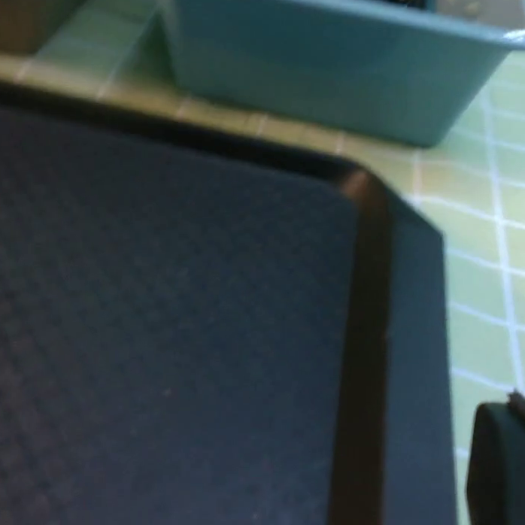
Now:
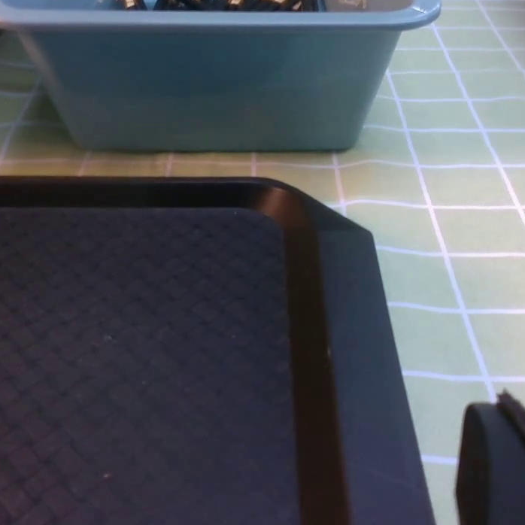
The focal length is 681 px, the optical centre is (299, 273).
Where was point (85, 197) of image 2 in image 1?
[183, 137]
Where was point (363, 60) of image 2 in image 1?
[470, 68]
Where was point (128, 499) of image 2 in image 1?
[184, 419]
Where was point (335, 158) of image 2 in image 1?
[417, 153]
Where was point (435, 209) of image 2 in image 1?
[504, 223]
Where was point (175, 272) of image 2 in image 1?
[253, 227]
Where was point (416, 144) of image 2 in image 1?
[496, 157]
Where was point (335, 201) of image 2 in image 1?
[410, 195]
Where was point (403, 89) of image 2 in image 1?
[493, 100]
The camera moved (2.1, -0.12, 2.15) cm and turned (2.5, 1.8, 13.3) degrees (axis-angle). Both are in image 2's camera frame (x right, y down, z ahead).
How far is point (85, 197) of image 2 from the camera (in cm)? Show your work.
Match in image 1: (183, 137)
Lens distortion: small
Without the rotation = (183, 137) rotated by (-2.5, -1.8, -13.3) degrees = (137, 199)
Parallax in x = 137 − 85 = 52 px
Pixels from centre = 137 − 299 = -162 px
Depth = (focal length × move right − pixels from centre × move ahead) / parallax = (681 × 2.1 − (-162) × 2.15) / 52 = (1430.1 − (-348.3)) / 52 = 1778.4 / 52 = 34.2 cm
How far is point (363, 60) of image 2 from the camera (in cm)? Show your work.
Match in image 1: (470, 68)
Lens distortion: small
Without the rotation = (470, 68) rotated by (-2.5, -1.8, -13.3) degrees = (398, 70)
Parallax in x = 398 − 363 = 35 px
Pixels from centre = 398 − 299 = 99 px
Depth = (focal length × move right − pixels from centre × move ahead) / parallax = (681 × 2.1 − 99 × 2.15) / 35 = (1430.1 − 212.85) / 35 = 1217.25 / 35 = 34.8 cm
